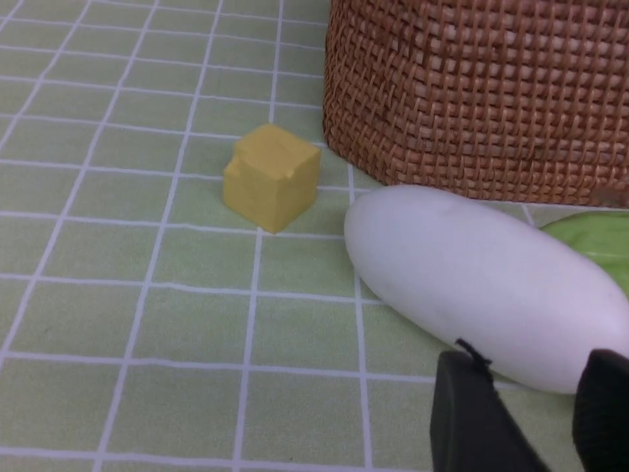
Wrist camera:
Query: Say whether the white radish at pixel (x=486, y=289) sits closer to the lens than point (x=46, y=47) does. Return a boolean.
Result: True
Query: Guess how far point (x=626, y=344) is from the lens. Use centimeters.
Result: 20.6 centimeters
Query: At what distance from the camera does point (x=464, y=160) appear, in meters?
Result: 0.302 meters
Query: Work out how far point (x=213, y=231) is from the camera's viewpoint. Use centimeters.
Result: 28.5 centimeters
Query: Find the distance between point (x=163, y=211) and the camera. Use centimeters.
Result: 29.1 centimeters
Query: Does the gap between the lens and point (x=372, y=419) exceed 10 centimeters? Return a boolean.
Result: True
